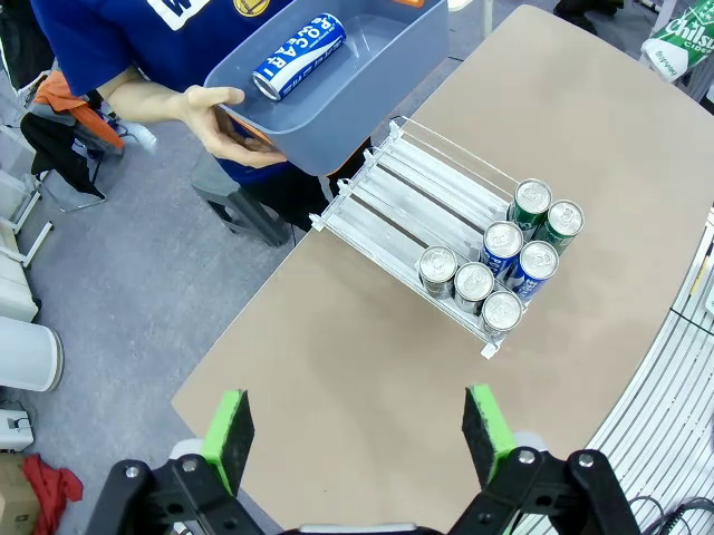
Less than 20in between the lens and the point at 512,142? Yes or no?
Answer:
No
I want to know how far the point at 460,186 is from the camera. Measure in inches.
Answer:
26.3
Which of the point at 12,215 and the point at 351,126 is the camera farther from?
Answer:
point at 12,215
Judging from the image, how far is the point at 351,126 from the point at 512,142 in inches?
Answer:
14.9
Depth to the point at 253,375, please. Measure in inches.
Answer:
26.1
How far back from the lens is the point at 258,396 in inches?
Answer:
25.6
